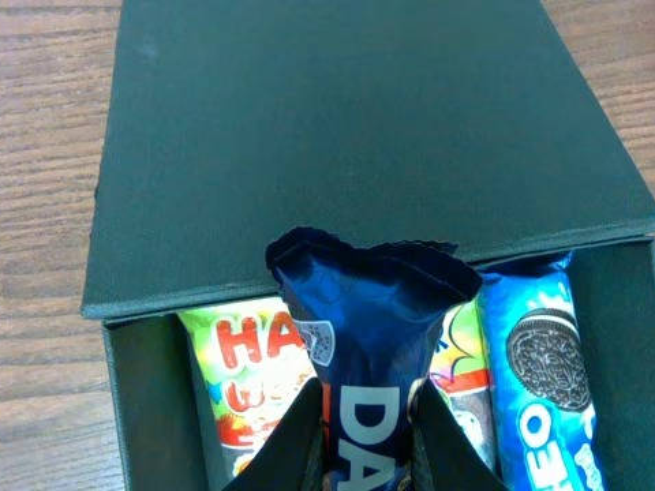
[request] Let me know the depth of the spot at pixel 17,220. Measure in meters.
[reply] Roughly 0.229 meters.
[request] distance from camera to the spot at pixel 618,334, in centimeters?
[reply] Somewhere near 17.1 centimeters.
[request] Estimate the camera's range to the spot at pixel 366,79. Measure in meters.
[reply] That's 0.189 meters.
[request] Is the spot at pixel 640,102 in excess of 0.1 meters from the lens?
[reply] Yes.
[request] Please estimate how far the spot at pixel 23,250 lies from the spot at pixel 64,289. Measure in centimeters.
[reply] Roughly 2.8 centimeters in a straight line.
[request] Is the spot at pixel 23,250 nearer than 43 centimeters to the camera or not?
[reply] Yes.
